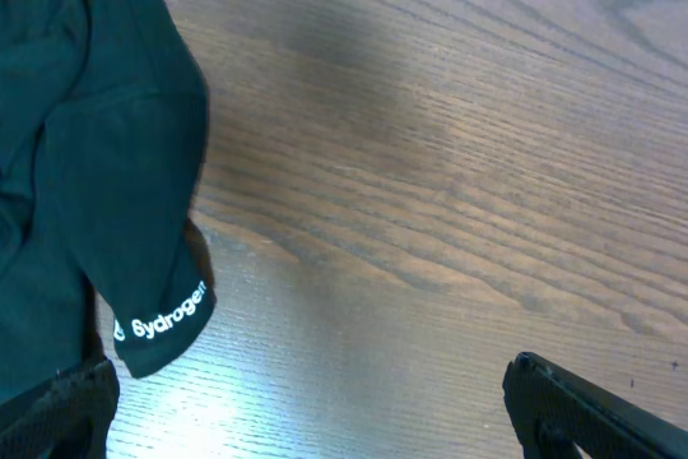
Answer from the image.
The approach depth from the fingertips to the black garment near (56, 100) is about 18.2 cm.
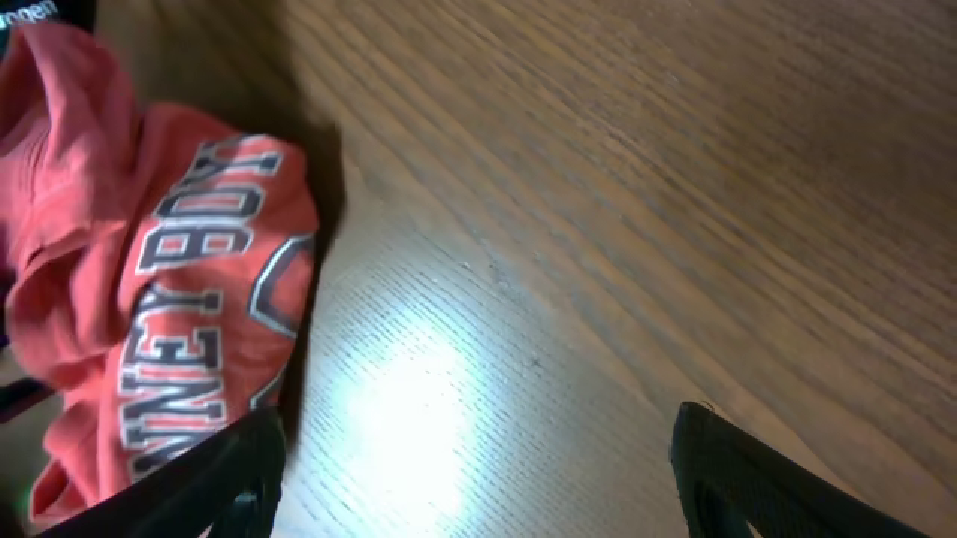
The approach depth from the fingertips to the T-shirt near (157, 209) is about 14.8 cm.
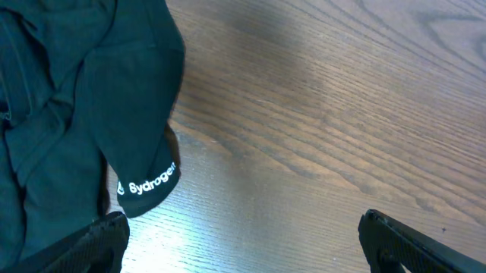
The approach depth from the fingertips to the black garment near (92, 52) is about 17.8 cm.
